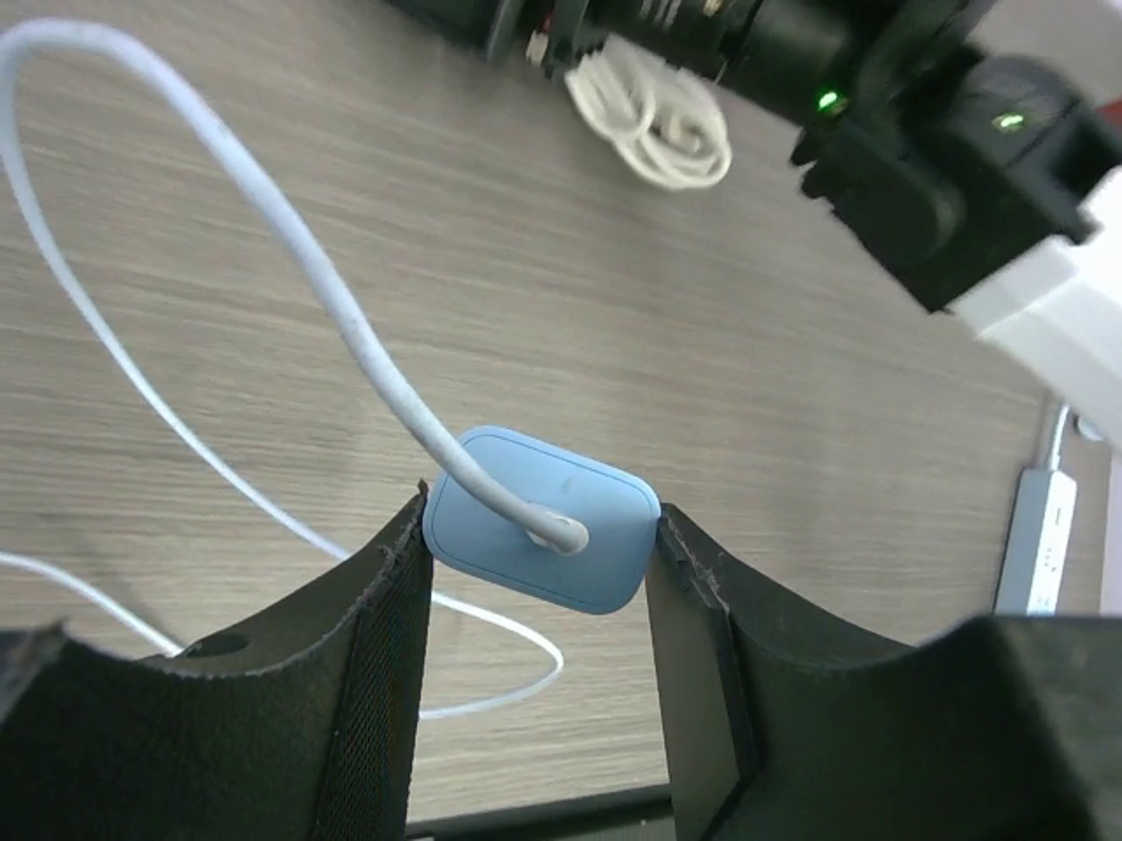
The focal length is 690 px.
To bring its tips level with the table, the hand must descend 0.180 m.
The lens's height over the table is 0.310 m.
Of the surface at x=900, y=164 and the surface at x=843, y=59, the surface at x=843, y=59 is lower.
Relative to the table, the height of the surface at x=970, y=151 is 0.188 m.
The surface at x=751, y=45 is 0.127 m above the table.
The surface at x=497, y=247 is 0.000 m above the table.
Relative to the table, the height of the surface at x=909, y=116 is 0.170 m.
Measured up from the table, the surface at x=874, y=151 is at 0.165 m.
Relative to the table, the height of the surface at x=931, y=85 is 0.171 m.
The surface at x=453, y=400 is 0.000 m above the table.
